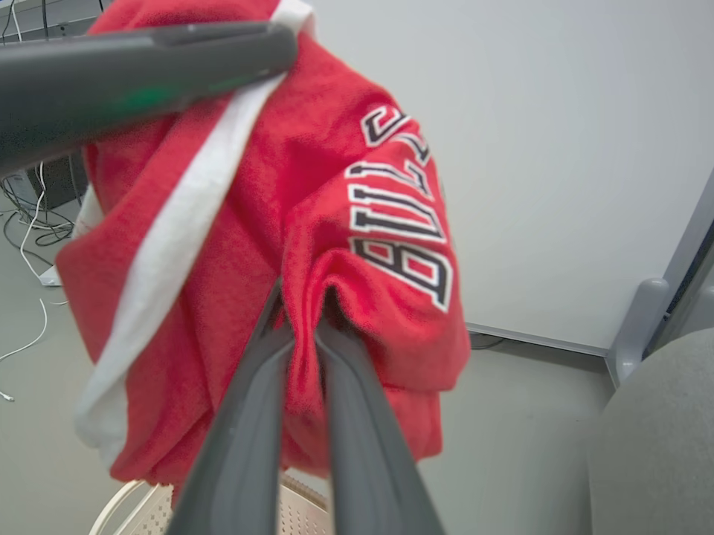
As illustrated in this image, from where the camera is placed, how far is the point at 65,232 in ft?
4.216

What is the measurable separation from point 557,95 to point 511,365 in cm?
51.2

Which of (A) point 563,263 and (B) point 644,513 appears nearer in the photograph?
(B) point 644,513

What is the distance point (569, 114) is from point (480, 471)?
1.817 feet

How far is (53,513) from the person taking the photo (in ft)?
1.632

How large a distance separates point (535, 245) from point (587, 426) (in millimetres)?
329

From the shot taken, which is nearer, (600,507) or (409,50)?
(600,507)

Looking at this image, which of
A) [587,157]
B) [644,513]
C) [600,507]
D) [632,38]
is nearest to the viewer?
[644,513]

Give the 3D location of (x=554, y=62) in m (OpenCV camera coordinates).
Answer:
(0.265, -0.278, 0.514)

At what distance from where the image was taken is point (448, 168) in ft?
2.054

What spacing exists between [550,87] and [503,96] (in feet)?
0.195

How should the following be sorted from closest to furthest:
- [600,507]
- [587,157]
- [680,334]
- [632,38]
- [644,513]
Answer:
[644,513], [600,507], [632,38], [587,157], [680,334]

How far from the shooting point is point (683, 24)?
45.7cm

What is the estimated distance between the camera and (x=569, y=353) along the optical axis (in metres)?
0.823

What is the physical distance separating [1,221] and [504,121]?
1.987 m

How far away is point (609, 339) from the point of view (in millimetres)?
712

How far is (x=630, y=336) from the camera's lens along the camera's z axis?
691 millimetres

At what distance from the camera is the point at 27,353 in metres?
0.775

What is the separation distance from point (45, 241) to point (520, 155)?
156.8 cm

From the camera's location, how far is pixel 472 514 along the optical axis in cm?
54.6

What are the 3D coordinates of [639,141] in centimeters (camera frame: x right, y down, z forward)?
(38.9, -17.4, 53.7)

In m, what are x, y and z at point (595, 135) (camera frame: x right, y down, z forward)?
(0.335, -0.187, 0.547)

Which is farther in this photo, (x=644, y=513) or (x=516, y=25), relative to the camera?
(x=516, y=25)
